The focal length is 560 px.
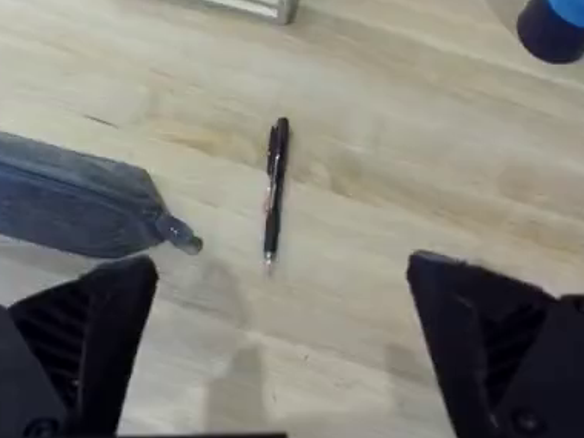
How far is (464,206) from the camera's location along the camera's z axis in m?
0.506

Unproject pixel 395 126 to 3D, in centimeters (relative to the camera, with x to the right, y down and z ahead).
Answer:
(9.6, -8.6, 52.6)

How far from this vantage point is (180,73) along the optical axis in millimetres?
525

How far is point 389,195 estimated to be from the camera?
0.503m

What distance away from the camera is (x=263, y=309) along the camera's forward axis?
1.513ft

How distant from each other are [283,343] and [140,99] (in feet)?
0.838

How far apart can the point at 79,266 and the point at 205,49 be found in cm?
23.3

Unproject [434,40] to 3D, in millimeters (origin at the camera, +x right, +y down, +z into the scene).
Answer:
(140, -176, 561)

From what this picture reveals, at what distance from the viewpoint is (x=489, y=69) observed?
555 mm

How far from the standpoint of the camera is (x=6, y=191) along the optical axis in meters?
0.393

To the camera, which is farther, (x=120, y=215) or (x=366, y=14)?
(x=366, y=14)

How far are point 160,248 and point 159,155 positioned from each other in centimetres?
8.5

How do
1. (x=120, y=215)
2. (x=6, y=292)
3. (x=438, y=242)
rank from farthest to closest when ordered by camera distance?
(x=438, y=242), (x=6, y=292), (x=120, y=215)

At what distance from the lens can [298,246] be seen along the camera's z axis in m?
0.481

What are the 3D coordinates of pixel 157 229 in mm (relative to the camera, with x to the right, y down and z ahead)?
(-108, 9, 449)

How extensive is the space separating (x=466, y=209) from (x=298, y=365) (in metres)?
0.203

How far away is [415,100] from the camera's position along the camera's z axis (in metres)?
0.537

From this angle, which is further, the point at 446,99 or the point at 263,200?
the point at 446,99

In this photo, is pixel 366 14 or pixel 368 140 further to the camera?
pixel 366 14

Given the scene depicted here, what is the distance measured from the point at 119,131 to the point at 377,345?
0.956ft

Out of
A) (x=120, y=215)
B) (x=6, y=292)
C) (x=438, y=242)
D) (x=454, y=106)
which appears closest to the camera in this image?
(x=120, y=215)

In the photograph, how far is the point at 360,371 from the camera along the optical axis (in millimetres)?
452

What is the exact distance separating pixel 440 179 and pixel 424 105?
0.076m
